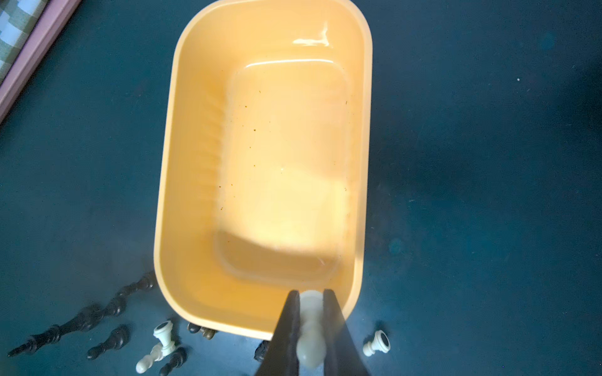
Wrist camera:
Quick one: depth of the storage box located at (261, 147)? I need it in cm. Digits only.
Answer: 23.1
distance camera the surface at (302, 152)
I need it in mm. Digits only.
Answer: 224
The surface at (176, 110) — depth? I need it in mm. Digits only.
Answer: 179
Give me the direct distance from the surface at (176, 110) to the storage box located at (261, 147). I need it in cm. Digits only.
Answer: 8.3
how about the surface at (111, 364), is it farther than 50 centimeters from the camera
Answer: no
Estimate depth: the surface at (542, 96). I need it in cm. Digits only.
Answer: 19.2
